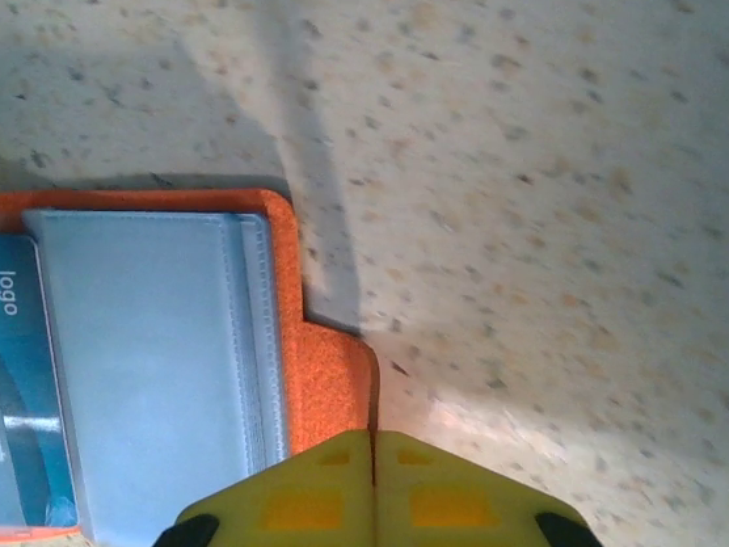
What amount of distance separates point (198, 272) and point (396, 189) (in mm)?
47

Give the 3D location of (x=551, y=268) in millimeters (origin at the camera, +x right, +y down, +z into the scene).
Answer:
(36, -1, 98)

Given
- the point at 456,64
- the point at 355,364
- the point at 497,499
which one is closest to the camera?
the point at 497,499

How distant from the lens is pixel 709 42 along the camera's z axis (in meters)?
0.081

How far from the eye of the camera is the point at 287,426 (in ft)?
0.398

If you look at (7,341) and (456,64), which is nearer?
(456,64)

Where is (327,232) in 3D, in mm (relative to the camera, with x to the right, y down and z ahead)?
(-8, -9, 112)

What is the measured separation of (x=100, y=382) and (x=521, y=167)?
0.363 ft

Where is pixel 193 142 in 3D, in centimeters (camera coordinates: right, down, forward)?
(-3.9, -3.0, 11.8)

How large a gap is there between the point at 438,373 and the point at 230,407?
49mm

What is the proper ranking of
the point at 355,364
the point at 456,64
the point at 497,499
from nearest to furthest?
the point at 497,499 → the point at 456,64 → the point at 355,364

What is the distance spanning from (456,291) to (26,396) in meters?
0.114

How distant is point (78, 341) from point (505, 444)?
0.104m

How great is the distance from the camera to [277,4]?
0.103 m

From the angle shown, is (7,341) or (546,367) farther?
(7,341)

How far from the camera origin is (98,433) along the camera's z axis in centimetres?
13.1

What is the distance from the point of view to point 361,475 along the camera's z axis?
0.073 metres

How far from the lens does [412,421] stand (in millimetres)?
116

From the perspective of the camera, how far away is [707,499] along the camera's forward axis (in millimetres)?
98

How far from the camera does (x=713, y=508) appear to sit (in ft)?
0.323

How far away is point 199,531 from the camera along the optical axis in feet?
0.199

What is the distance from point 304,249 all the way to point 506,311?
4.5cm

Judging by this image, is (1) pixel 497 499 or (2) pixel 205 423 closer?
(1) pixel 497 499
